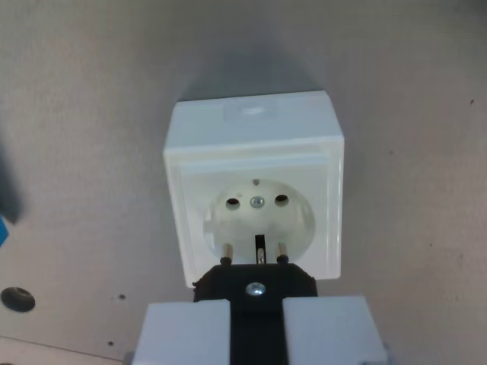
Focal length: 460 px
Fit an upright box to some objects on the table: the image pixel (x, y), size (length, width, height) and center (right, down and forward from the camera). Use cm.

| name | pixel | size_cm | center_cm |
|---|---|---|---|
| white power socket | [238, 169] | [5.9, 5.8, 5.1] | [0.5, 0.0, 18.4] |

